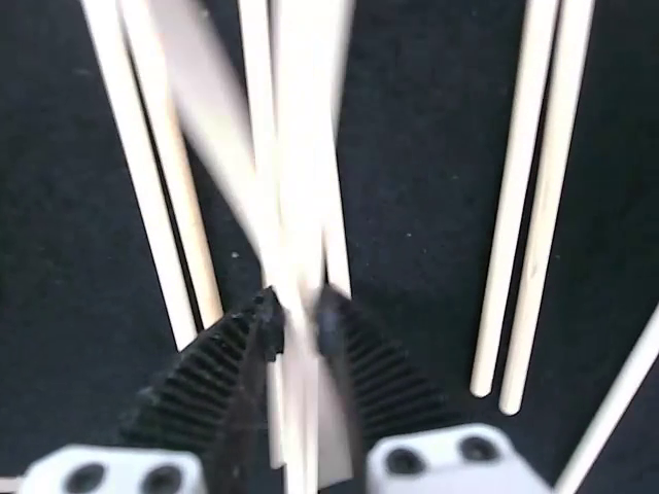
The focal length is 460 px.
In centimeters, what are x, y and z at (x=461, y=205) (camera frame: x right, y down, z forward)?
(3.1, -1.1, 12.1)

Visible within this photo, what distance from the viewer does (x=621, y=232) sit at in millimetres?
127

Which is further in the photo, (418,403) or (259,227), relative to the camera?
(259,227)

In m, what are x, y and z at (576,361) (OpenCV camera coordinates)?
(0.071, 0.035, 0.141)

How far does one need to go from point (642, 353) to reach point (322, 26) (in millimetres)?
131

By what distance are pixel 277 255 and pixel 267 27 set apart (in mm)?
54

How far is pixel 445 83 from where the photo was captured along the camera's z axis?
11.0 cm

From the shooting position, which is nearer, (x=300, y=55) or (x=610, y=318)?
(x=300, y=55)

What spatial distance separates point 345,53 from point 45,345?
0.110 meters

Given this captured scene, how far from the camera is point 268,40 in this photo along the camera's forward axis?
0.102 m

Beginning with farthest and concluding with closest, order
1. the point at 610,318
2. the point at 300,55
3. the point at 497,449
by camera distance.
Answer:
1. the point at 610,318
2. the point at 300,55
3. the point at 497,449

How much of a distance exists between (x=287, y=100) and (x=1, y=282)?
3.44 inches

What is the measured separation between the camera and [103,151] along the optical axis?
110 mm

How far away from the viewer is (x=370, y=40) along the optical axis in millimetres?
105

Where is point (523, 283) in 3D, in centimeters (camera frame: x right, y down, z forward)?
(5.1, 1.0, 12.9)

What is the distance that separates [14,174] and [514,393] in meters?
0.147

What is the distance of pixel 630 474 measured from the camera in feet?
0.526

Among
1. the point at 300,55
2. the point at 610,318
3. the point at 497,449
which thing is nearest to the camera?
the point at 497,449

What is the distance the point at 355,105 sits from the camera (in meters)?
0.110

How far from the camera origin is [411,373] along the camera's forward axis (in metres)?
0.098

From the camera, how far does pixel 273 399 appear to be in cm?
13.6

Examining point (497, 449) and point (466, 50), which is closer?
point (497, 449)

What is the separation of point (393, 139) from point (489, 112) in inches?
0.94
